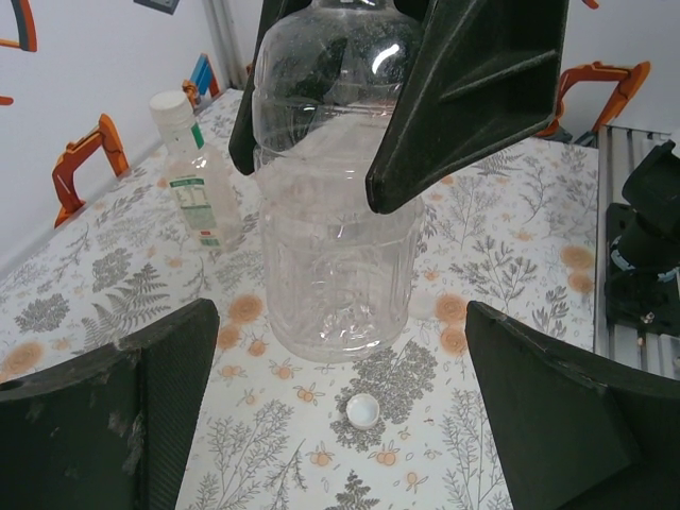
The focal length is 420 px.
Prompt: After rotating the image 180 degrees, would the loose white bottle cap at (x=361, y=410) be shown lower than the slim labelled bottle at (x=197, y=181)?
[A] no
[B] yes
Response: [A] no

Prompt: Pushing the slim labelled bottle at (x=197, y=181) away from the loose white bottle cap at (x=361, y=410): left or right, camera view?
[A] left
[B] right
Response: [A] left

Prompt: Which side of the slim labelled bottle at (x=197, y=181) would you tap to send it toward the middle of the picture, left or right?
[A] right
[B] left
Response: [B] left

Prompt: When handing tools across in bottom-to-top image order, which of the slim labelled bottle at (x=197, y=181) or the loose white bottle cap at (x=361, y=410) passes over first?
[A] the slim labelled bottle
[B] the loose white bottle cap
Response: [B] the loose white bottle cap

